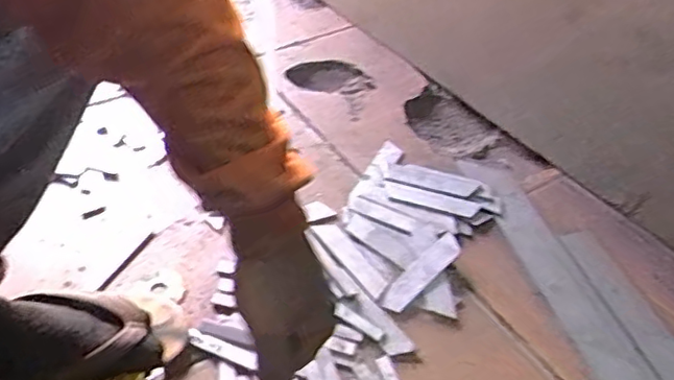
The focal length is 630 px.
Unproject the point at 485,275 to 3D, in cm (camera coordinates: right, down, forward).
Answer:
(14.3, 8.2, 60.8)

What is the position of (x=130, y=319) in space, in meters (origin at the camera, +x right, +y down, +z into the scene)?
(-0.173, 0.109, 0.531)

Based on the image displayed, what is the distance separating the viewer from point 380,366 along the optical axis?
1.751 feet

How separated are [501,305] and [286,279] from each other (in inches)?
10.35

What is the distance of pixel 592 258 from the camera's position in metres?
0.597

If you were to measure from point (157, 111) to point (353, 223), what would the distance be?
0.950 ft

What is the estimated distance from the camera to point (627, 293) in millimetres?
572

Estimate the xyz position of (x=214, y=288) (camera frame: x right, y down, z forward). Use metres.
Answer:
(-0.115, 0.093, 0.594)

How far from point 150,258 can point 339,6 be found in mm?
539

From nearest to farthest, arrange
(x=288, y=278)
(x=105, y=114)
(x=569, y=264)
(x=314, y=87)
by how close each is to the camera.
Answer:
(x=288, y=278), (x=569, y=264), (x=105, y=114), (x=314, y=87)

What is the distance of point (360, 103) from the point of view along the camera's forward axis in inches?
31.11

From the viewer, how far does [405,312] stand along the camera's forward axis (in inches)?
22.39

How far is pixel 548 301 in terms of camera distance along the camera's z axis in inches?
23.80

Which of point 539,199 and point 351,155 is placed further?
point 351,155

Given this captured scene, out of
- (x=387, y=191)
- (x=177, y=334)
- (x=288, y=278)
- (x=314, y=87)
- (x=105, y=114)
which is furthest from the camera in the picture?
(x=314, y=87)

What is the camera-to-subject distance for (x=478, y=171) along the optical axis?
70.0cm

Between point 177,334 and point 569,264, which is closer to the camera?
point 177,334

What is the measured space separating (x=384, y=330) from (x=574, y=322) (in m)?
0.182

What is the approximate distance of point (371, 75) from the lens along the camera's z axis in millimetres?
842

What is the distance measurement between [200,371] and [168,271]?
11.6cm

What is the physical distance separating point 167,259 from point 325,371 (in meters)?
0.202

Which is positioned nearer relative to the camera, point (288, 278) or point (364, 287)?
point (288, 278)

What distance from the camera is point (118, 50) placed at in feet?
1.297
